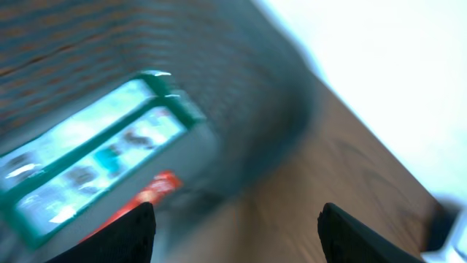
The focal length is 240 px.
In the direction the gripper is pointing, how far off is the red packet at (164, 183)? Measure in centimeters.
24.0

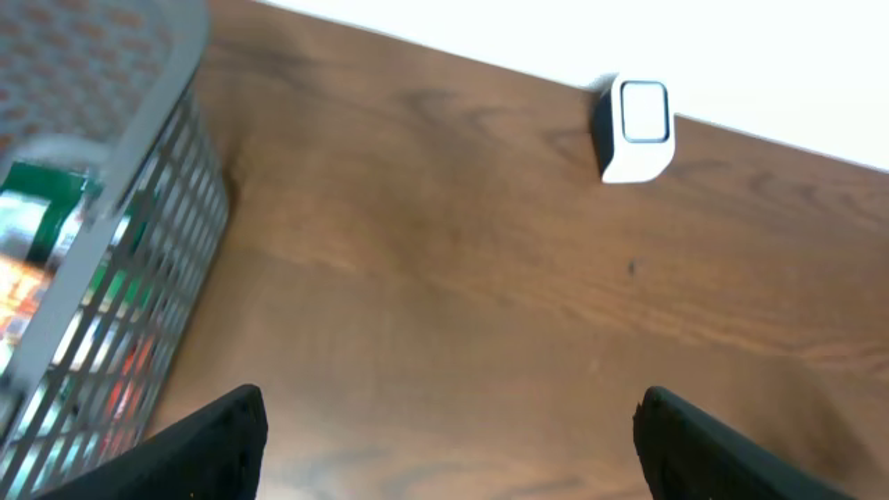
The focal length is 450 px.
In the direction the gripper is pointing, how far off is the basket at (100, 56)? Measure in centimeters.
30.9

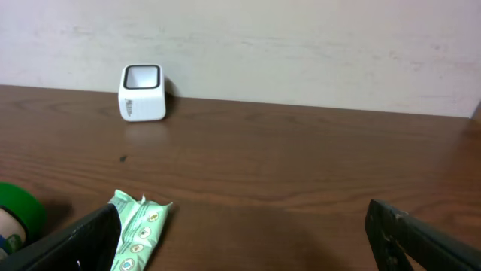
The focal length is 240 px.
In the direction the gripper is pointing, how far off is the jar at (22, 211)? Measure in centimeters.
11.2

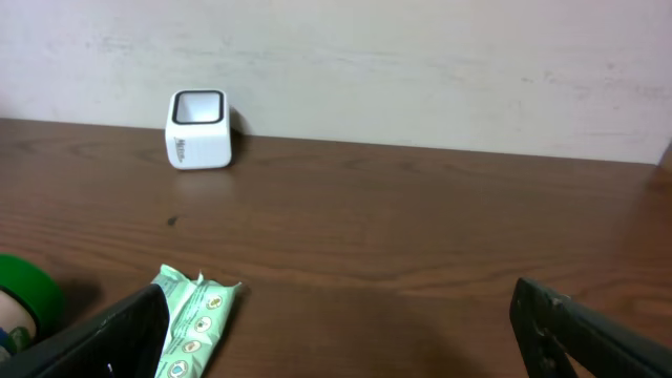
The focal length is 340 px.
In the direction the gripper is pointing, how far off is the green packet at (200, 299)? Measure in centimeters.
13.4

